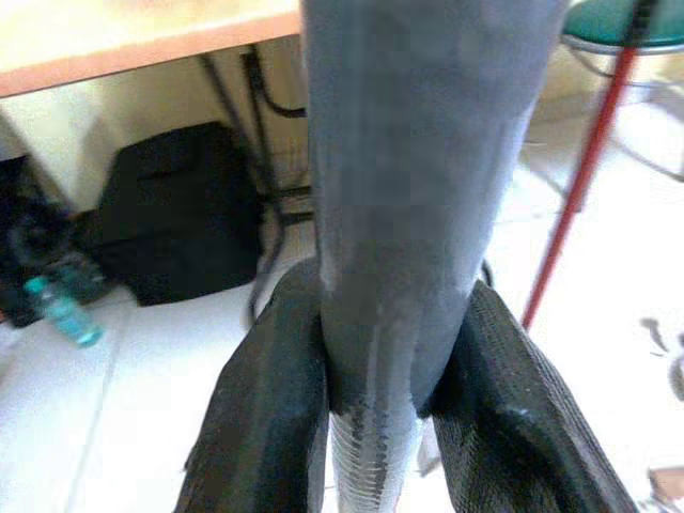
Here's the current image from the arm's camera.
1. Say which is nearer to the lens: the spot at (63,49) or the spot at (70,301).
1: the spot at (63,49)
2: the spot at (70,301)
1
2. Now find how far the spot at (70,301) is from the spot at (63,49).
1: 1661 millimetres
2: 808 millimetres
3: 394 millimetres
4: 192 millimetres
2
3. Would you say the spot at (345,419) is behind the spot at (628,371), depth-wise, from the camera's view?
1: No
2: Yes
1
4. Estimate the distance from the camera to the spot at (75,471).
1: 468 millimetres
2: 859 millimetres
2
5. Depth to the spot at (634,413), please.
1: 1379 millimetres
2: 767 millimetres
2
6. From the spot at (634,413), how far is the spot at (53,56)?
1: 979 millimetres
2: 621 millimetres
1
